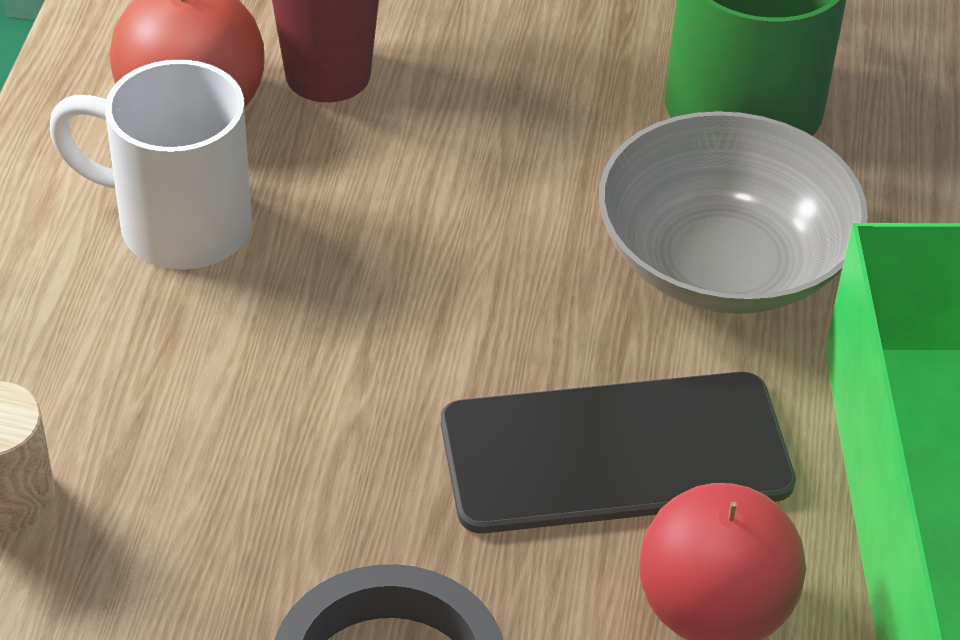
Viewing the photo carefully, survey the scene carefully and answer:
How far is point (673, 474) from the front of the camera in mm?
992

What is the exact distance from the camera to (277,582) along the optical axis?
954 mm

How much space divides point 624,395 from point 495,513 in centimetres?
9.5

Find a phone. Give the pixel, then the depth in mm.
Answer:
[610, 449], 1001 mm

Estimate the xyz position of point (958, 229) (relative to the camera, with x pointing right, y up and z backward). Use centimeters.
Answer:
(22.2, 4.2, -99.5)

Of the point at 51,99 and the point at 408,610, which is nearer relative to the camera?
the point at 408,610

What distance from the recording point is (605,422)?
39.84 inches

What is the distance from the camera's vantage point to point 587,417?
1.014m

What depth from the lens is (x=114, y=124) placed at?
3.400ft

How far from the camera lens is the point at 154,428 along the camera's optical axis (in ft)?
3.322

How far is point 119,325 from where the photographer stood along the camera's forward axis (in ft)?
3.467

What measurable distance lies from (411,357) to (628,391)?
0.108 m

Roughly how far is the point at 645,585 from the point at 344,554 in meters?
0.140

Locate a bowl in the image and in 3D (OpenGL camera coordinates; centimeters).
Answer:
(730, 210), at (13.1, 5.7, -111.8)

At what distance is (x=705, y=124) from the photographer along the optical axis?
43.87 inches

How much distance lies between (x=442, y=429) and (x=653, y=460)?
0.329 feet

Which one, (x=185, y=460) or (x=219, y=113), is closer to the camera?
(x=185, y=460)

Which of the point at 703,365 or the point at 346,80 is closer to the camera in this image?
the point at 703,365

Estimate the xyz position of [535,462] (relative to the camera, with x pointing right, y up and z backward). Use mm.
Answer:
(26, -66, -994)
